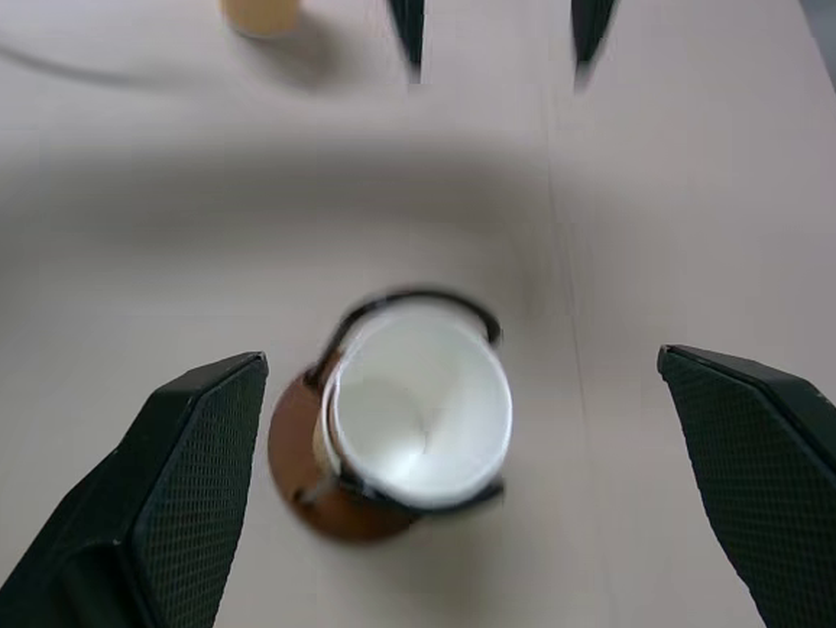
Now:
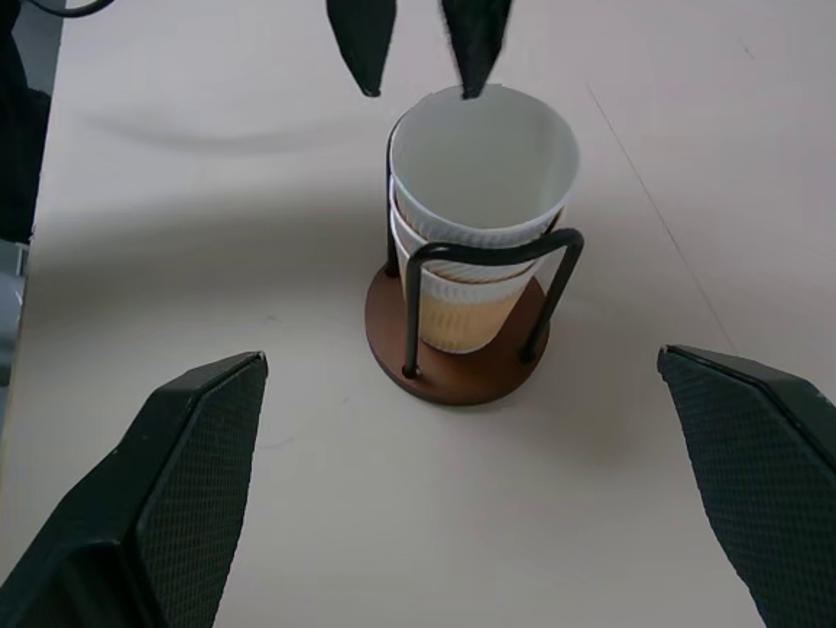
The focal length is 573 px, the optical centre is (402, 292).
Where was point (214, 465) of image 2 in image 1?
on the gripper
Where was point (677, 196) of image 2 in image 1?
[579, 348]
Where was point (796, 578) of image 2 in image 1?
on the gripper
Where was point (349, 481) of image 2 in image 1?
hidden
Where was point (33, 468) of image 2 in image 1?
out of view
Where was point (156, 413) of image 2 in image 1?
on the gripper
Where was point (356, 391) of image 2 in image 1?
hidden
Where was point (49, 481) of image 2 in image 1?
out of view
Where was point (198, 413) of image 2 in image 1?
on the gripper
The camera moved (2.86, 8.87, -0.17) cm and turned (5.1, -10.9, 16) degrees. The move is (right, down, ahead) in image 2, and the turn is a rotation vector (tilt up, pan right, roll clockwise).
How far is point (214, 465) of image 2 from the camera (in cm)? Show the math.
Same point in image 1: it moves with the camera, so can't triangulate
Estimated depth ~ 7.6 cm
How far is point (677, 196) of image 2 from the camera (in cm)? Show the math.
Same point in image 1: (579, 348)
Lens distortion: small
Without the rotation = (579, 348) rotated by (-5.1, 10.9, -16) degrees = (726, 334)
Parallax in y = 334 - 196 = 138 px
Pixels from centre = 334 - 292 = 42 px
Depth = (focal length * move down - pixels from centre * move ahead) / parallax = (573 * 8.87 - 42 * (-0.17)) / 138 = (5082.51 - (-7.14)) / 138 = 5089.65 / 138 = 36.9 cm
